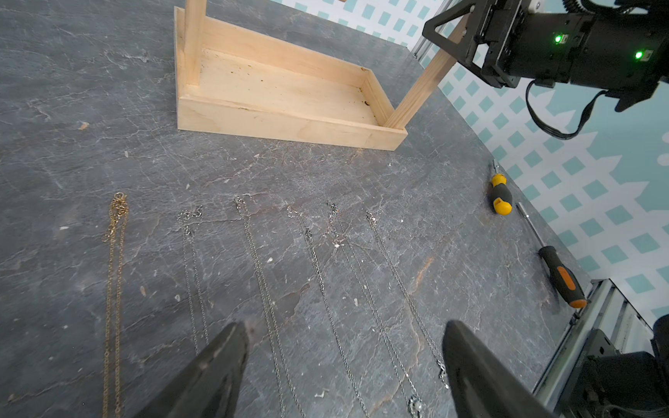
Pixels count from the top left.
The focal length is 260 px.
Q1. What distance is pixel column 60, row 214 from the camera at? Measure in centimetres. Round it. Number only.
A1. 18

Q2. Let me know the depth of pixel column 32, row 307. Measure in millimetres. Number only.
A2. 156

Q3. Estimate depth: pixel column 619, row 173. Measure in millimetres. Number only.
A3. 508

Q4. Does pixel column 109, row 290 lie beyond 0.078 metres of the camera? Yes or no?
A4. yes

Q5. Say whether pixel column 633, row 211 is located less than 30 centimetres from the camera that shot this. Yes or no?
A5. no

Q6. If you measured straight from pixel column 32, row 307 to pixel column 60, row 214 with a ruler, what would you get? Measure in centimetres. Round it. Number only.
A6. 6

